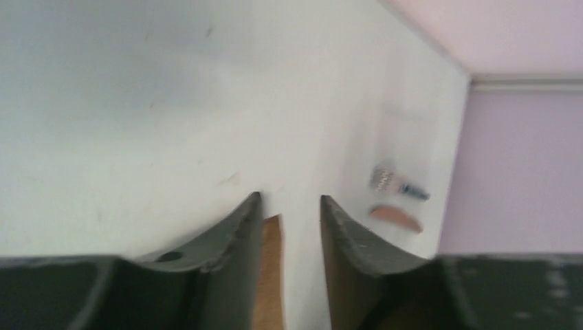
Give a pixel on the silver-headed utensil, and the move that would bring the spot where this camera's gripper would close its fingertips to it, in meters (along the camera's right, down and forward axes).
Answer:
(388, 180), offset (0.127, 0.001, 0.236)

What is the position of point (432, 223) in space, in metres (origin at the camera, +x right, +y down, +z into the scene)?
(0.274, 0.113, 0.579)

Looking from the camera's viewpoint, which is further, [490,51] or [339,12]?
[490,51]

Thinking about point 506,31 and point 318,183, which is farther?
point 506,31

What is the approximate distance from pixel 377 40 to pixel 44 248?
0.311m

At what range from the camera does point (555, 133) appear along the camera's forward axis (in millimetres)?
546

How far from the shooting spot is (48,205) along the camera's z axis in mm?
127

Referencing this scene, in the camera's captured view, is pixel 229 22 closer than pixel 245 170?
Yes

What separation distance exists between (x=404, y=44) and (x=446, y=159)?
308mm

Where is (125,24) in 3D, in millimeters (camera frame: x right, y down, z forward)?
(-78, -66, 136)

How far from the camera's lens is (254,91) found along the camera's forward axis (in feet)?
0.649

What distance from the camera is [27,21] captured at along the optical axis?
11.2 cm

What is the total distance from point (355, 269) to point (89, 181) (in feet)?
0.430

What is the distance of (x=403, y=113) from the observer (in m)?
0.384

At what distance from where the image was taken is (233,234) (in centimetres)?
9.2

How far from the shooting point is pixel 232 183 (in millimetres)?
199

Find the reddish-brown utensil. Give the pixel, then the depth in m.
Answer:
(394, 217), 0.423 m

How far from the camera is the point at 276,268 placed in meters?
0.231

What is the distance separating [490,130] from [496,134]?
13 mm
